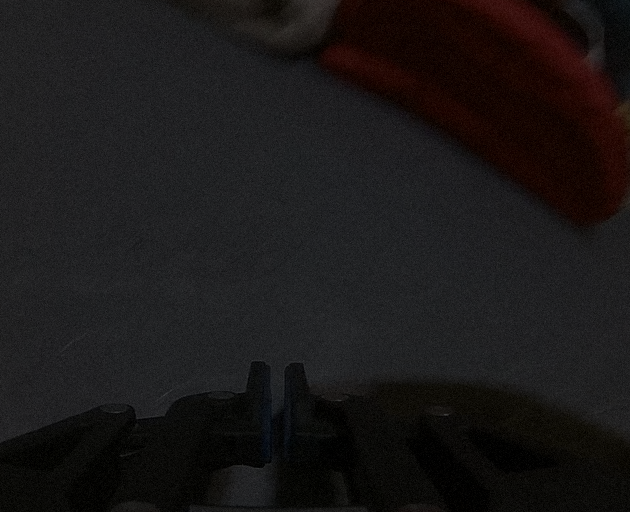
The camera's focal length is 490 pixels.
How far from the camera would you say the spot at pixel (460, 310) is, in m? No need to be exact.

about 0.44 m

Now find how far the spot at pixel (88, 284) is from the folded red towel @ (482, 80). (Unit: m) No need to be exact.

about 0.64 m

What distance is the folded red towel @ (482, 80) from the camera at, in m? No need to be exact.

about 0.69 m

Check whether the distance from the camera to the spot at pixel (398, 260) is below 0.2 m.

no

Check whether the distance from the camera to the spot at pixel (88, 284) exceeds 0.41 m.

no

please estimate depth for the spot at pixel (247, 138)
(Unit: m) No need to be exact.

about 0.49 m

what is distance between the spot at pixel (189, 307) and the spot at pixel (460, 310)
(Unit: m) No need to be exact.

about 0.26 m

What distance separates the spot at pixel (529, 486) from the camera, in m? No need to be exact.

about 0.07 m

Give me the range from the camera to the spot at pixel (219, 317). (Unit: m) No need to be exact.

about 0.30 m

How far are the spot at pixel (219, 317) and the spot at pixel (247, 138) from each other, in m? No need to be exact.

about 0.25 m

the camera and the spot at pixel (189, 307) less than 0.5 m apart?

yes

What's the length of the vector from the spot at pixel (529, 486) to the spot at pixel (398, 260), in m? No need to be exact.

about 0.38 m

